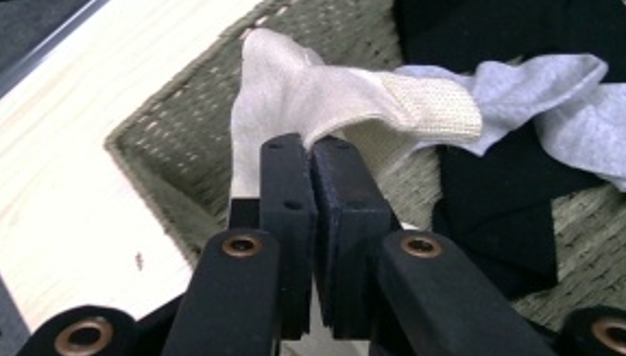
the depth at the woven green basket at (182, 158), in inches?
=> 13.2
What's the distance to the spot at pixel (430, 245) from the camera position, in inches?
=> 3.1
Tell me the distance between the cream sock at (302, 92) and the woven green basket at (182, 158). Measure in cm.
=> 21.5
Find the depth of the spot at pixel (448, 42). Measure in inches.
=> 14.2
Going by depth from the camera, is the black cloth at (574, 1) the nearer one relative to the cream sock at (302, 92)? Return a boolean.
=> false
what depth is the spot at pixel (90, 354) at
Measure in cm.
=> 5.6
